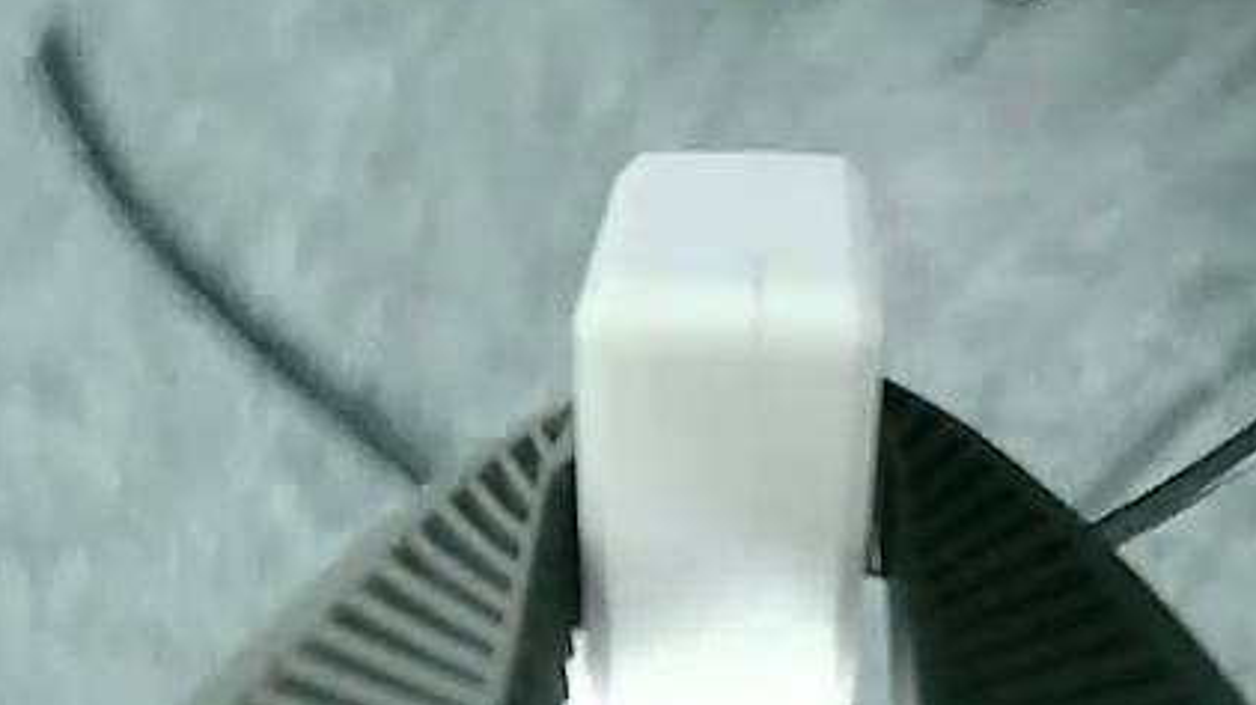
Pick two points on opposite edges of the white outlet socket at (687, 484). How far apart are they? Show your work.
Actual span ≈ 2.3 cm
Edges: (578, 484), (870, 484)
Apparent span = 870 - 578 = 292 px
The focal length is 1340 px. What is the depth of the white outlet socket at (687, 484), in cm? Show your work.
Distance = focal length · actual span / apparent span = 1340 · 2.3 / 292 = 10.6 cm
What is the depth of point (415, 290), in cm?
22.5
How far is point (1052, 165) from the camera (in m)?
0.207
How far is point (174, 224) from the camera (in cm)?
22.7
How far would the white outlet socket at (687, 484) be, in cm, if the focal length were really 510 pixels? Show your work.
Distance = focal length · actual span / apparent span = 510 · 2.3 / 292 = 4.0 cm
